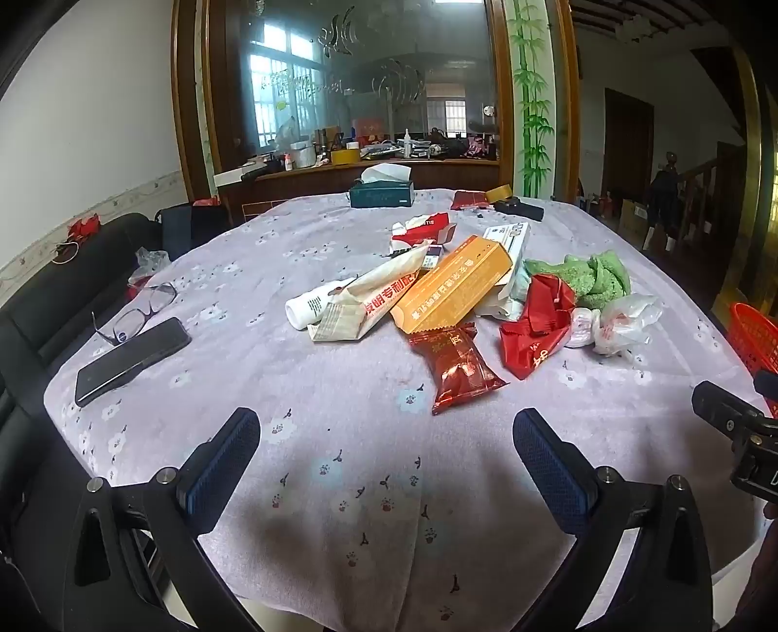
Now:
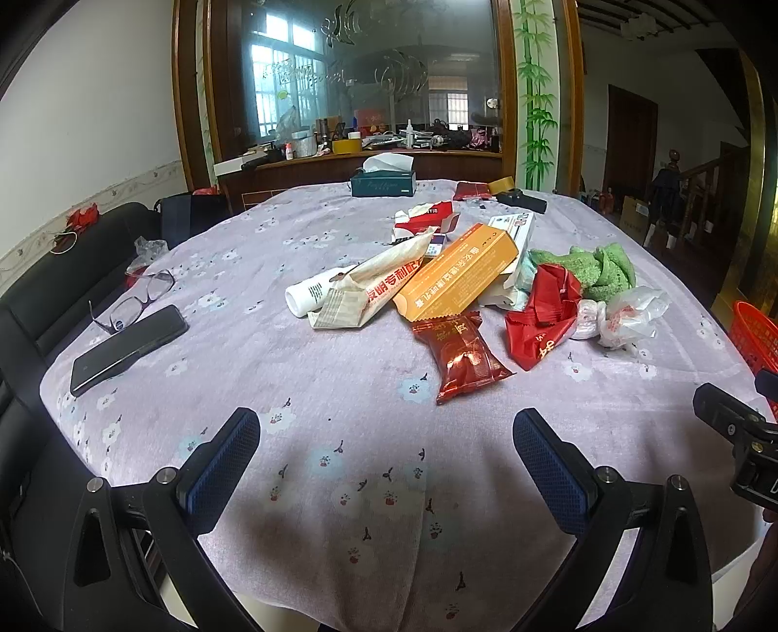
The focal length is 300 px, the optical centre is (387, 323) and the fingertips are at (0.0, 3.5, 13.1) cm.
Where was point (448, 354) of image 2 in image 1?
[443, 365]
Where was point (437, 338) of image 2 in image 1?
[433, 350]
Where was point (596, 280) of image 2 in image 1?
[591, 288]
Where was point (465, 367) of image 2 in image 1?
[460, 378]
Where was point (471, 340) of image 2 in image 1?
[465, 351]
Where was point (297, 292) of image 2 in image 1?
[297, 305]
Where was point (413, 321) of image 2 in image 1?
[409, 333]
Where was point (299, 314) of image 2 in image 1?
[299, 327]
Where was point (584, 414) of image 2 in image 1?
[578, 421]
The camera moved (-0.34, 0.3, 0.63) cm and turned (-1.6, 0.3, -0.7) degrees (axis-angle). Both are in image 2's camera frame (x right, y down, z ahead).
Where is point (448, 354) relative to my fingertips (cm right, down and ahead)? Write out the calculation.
Same point in image 1: (443, 365)
Lens distortion: small
Without the rotation = (443, 365) rotated by (1.6, -0.3, 0.7) degrees = (441, 357)
Disparity in x = 441 - 448 = -7 px, too small to triangulate
Estimated depth ≈ 18.3 cm
Right of the camera = (x - centre x) * depth / focal length = (448 - 387) * 18.3 / 300 = 3.7 cm
Down from the camera = (y - centre y) * depth / focal length = (354 - 323) * 18.3 / 300 = 1.9 cm
Offset = (right, down, depth) - fingertips = (3.7, 1.9, 18.3) - (0.0, 3.5, 13.1) = (3.7, -1.6, 5.2) cm
Would closing now pinch that exact spot? no
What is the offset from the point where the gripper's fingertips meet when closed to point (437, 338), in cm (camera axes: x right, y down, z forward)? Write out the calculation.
Same point in image 1: (433, 350)
Lens distortion: small
Without the rotation = (433, 350) rotated by (1.6, -0.3, 0.7) degrees = (431, 342)
Disparity in x = 431 - 437 = -6 px, too small to triangulate
Estimated depth ≈ 19.8 cm
Right of the camera = (x - centre x) * depth / focal length = (437 - 387) * 19.8 / 300 = 3.3 cm
Down from the camera = (y - centre y) * depth / focal length = (338 - 323) * 19.8 / 300 = 1.0 cm
Offset = (right, down, depth) - fingertips = (3.3, 1.0, 19.8) - (0.0, 3.5, 13.1) = (3.3, -2.5, 6.7) cm
Would closing now pinch that exact spot? no
